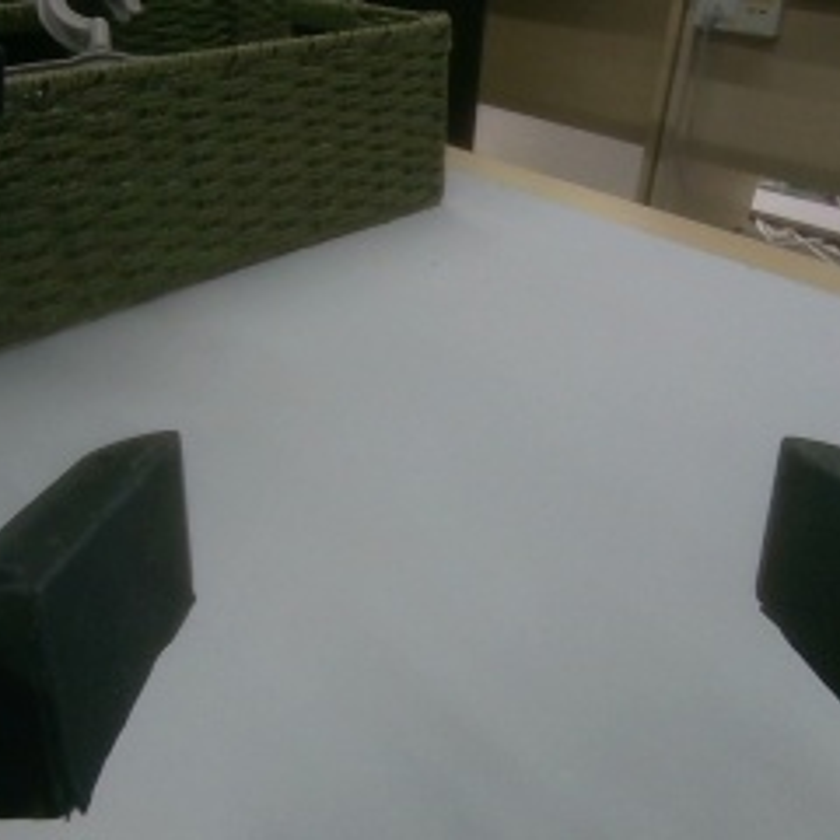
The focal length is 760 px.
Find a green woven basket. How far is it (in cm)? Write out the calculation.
Pixel: (173, 166)
Edges: (71, 67), (146, 297)
Span in pixels = √((146 − 71)² + (297 − 67)²) = 242 px
Actual span ≈ 11.7 cm
Depth = focal length × actual span / span in pixels = 760 × 11.7 / 242 = 36.7 cm
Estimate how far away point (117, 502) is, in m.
0.08
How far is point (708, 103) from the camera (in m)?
1.64
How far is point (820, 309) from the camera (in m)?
0.42
